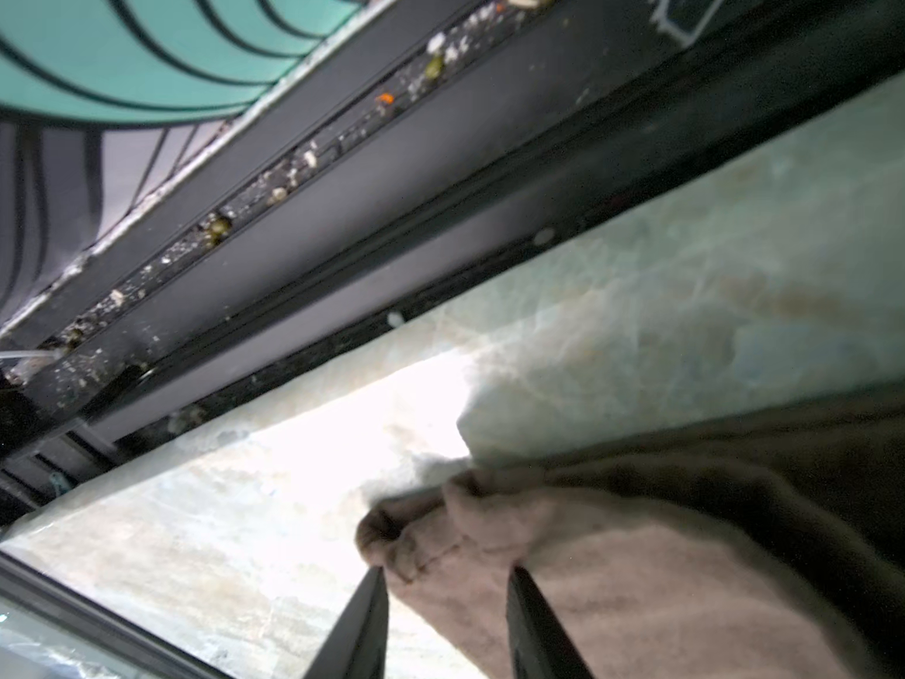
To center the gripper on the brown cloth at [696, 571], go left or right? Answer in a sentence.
Horizontally, the brown cloth is offset from the gripper to the right.
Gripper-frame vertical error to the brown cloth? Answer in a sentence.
Looking through the wrist camera, the vertical separation between the gripper's forward line and the brown cloth is 20mm up.
